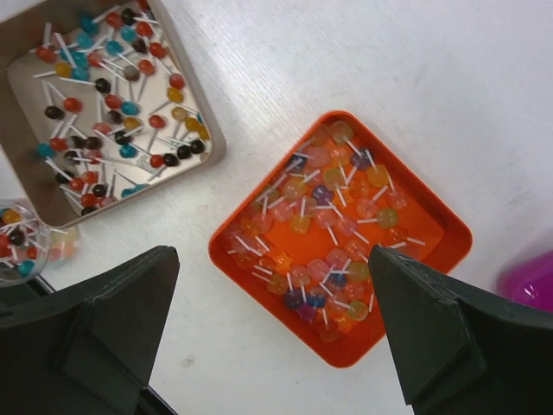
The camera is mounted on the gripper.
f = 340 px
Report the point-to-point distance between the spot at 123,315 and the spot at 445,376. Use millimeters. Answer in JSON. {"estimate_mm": 91}
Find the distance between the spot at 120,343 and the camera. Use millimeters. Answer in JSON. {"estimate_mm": 99}
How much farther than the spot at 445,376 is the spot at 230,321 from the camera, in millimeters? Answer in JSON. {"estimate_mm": 296}
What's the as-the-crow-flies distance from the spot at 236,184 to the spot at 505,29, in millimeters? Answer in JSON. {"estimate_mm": 310}
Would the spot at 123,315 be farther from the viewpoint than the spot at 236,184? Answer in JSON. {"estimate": false}
